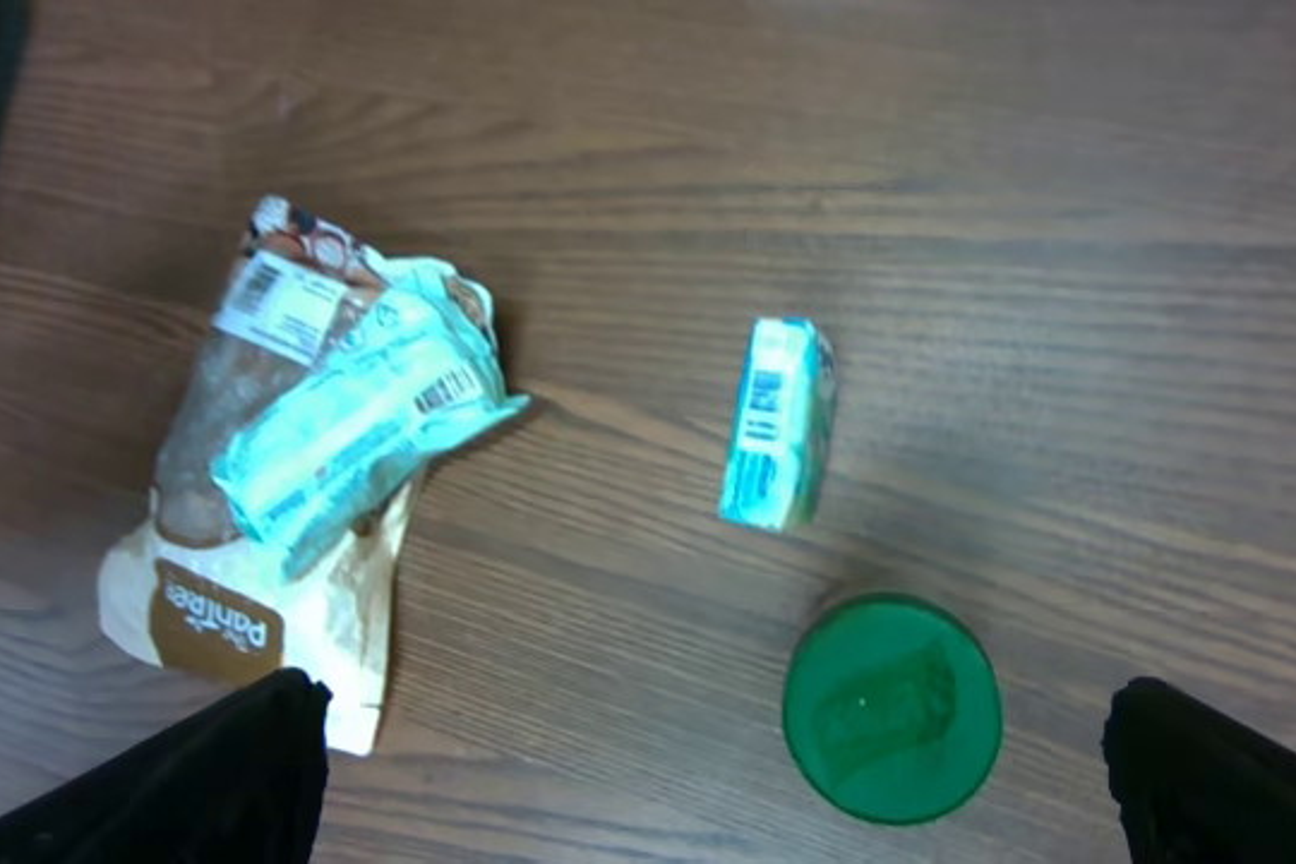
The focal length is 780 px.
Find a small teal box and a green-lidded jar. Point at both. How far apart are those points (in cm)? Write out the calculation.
Small teal box: pixel (774, 426), depth ≈ 27.5 cm
Green-lidded jar: pixel (889, 706), depth ≈ 22.8 cm
Offset in the image plane ≈ 8.8 cm
Depth offset = 27.5 − 22.8 = 4.7 cm
Total distance = √(offset in the image plane² + depth offset²) = √(8.8² + 4.7²) = 10.0 cm
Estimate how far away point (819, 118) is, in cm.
33.6
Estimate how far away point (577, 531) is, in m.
0.34
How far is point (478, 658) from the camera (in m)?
0.34
